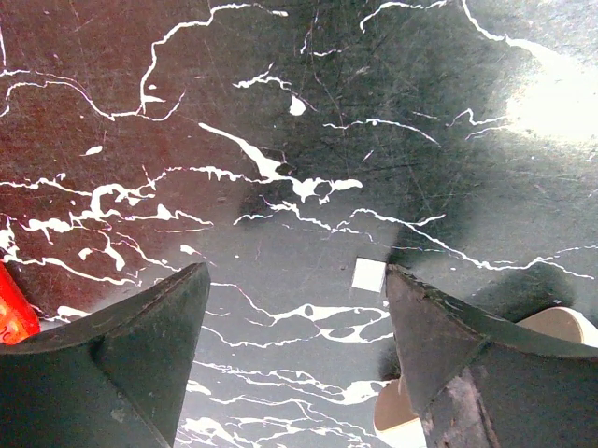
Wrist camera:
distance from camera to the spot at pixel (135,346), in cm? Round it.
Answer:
9 cm.
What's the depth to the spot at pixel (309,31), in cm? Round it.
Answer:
11 cm.
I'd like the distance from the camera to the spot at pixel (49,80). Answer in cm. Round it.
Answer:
14 cm.
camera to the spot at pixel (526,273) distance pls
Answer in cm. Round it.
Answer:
14 cm.
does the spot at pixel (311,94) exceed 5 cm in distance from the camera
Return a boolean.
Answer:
True
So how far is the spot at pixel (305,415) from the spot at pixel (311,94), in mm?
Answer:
197 mm.
